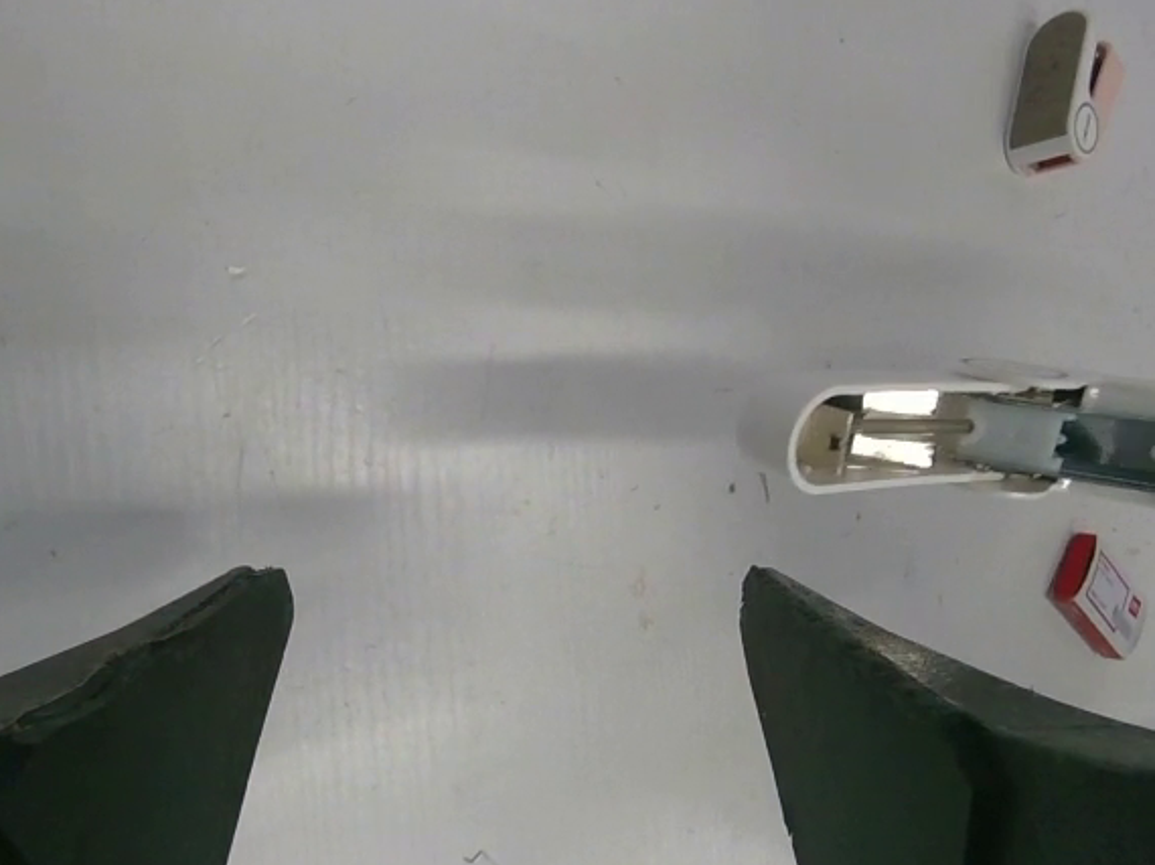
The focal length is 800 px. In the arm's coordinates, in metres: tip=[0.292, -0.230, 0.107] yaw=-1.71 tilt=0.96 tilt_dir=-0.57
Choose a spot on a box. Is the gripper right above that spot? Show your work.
Box: pixel (1095, 594)
Where the gripper would land: (353, 538)
Error right in the picture ≈ 0.384 m
Error up in the picture ≈ -0.045 m
Picture right, in the arm's axes = (cos(yaw), sin(yaw)) = (cos(-1.71), sin(-1.71)) = (-0.139, -0.990)
Picture up, in the arm's axes = (-sin(yaw), cos(yaw)) = (0.990, -0.139)
Move = error right * picture right + error up * picture up = 0.384 * (-0.139, -0.990) + (-0.045) * (0.990, -0.139) = (-0.098, -0.374) m
Goal = tip + move = (0.292, -0.230) + (-0.098, -0.374) = (0.194, -0.604) m
Length of the move = sqrt((-0.098)^2 + (-0.374)^2) = 0.387 m
Lined up (within 0.02 m)? 0.387 >= 0.02, so no
